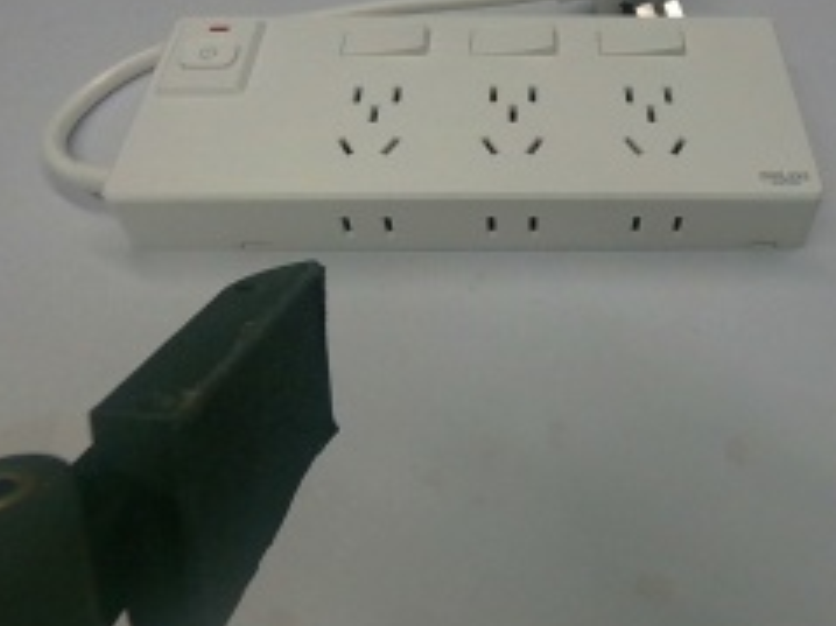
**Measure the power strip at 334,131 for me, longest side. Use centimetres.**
I'd guess 21.0 cm.

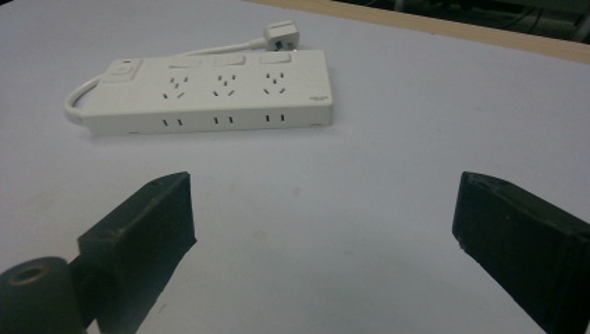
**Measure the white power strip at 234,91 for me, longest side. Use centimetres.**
I'd guess 21.1 cm.

